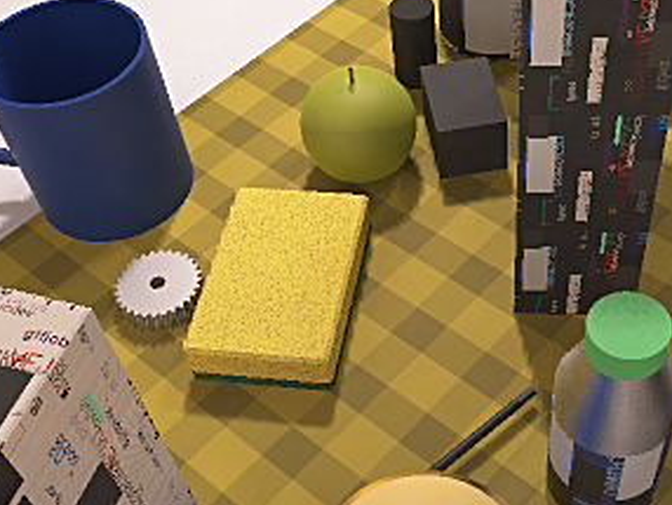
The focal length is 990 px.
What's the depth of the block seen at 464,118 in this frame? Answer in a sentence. That's 21.8 inches.
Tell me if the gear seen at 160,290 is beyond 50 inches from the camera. no
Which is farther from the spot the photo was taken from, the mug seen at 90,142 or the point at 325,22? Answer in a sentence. The point at 325,22 is further away.
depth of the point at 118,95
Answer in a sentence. It's roughly 20.3 inches from the lens.
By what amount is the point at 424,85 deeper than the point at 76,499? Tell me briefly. Just about 11.4 inches.
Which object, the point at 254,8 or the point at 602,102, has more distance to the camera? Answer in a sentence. The more distant is the point at 254,8.
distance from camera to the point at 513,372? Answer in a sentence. It's roughly 18.9 inches from the lens.
